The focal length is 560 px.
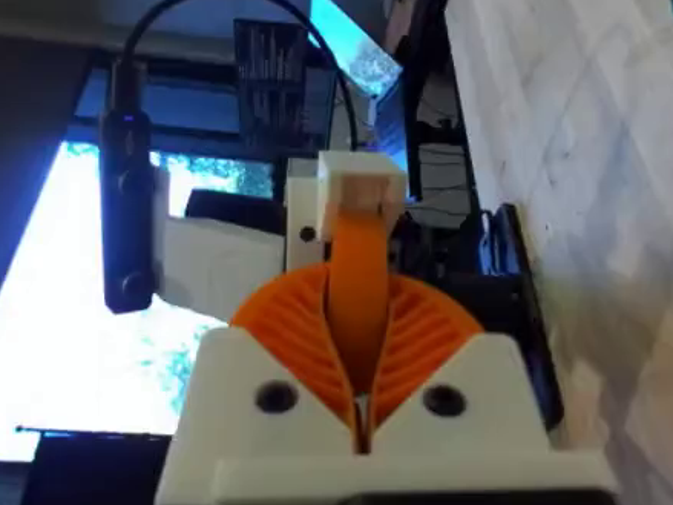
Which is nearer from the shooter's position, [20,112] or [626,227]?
[626,227]

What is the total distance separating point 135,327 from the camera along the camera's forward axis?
2609 mm

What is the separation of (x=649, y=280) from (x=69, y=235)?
287.0 cm

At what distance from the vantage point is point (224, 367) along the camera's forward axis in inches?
4.78

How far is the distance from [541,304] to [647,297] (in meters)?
0.13

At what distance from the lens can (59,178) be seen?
2.91m

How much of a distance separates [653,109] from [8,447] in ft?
8.44

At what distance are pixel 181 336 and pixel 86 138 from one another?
128.4 cm

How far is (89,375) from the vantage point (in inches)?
96.73

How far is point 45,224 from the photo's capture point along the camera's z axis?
108.76 inches

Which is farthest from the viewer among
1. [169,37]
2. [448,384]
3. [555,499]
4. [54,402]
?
[169,37]

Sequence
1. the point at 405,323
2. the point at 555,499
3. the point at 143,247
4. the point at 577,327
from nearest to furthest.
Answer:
the point at 555,499
the point at 405,323
the point at 143,247
the point at 577,327

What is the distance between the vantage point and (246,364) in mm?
123

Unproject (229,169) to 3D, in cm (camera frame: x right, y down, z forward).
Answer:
(-63.9, -49.4, 333.9)

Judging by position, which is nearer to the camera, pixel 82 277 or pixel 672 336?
pixel 672 336

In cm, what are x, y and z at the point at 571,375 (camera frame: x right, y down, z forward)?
(16.2, 8.5, 38.8)

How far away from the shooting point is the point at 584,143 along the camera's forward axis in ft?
1.30

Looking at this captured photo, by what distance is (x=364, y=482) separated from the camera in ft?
0.28

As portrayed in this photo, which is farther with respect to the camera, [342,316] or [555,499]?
[342,316]

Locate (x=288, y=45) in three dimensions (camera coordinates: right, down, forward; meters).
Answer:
(-0.165, -0.720, 1.937)

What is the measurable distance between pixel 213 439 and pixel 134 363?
103.13 inches

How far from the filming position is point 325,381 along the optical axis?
4.88 inches

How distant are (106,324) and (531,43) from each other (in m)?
2.47
